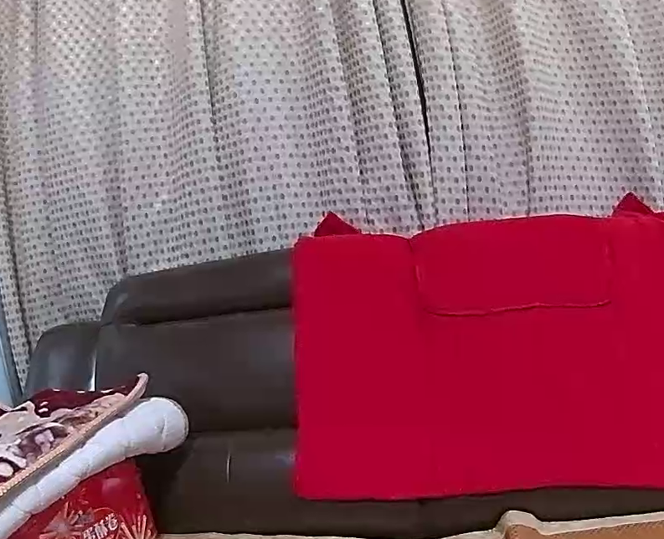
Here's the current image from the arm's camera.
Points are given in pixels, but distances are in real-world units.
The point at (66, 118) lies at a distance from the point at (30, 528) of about 44.0 inches.
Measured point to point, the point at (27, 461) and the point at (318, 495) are 18.8 inches apart.
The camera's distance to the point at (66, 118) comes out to 49.9 inches.
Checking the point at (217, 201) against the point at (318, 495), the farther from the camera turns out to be the point at (217, 201).
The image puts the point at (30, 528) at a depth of 21.0 inches.
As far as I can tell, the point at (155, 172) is 50.0 inches from the camera.
